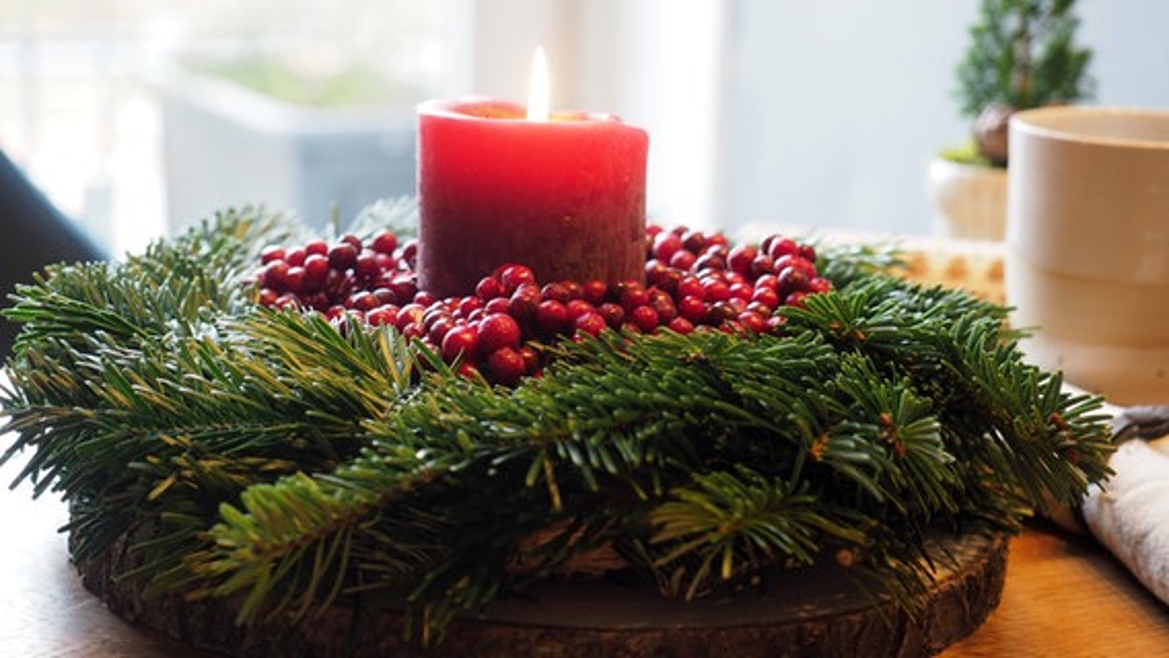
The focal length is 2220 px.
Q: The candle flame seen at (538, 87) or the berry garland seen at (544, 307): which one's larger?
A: the berry garland
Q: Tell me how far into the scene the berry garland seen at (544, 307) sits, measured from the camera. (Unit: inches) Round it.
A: about 25 inches
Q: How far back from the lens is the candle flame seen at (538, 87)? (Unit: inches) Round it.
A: about 28 inches
